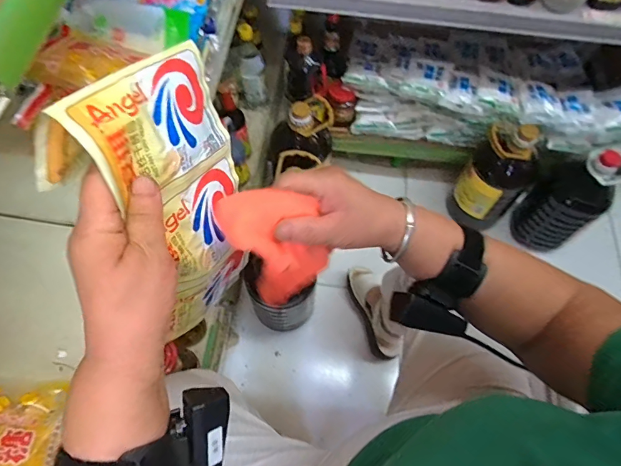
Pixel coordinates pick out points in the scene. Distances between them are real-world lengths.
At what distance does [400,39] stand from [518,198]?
595mm

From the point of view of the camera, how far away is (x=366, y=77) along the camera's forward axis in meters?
0.98

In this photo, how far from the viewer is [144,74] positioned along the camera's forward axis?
0.26 m

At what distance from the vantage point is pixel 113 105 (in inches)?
9.34

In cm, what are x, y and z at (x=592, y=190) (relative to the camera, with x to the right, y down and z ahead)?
(67.2, -10.2, 99.3)

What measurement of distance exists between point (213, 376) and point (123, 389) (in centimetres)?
40.5

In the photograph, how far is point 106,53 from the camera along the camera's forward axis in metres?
0.59

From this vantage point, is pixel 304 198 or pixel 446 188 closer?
pixel 304 198

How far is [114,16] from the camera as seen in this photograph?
2.139ft

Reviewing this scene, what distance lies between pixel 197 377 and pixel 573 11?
973mm

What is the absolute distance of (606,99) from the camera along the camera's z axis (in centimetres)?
99.9

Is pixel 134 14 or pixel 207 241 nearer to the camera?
pixel 207 241

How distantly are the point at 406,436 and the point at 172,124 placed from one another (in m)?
0.32

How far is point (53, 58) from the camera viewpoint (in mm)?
571

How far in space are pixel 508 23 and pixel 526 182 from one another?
346 mm

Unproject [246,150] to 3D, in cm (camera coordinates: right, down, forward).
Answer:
(-15.8, -20.4, 102.7)

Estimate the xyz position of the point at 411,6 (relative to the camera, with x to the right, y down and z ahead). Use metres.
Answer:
(0.212, -0.476, 0.876)

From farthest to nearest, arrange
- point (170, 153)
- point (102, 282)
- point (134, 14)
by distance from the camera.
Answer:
point (134, 14)
point (170, 153)
point (102, 282)

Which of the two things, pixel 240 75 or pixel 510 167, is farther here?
pixel 240 75

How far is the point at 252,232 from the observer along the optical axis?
311mm

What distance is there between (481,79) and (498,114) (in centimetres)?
9.8

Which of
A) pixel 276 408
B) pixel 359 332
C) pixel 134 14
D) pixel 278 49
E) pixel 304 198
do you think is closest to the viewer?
pixel 304 198

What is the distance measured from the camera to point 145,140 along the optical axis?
0.26m
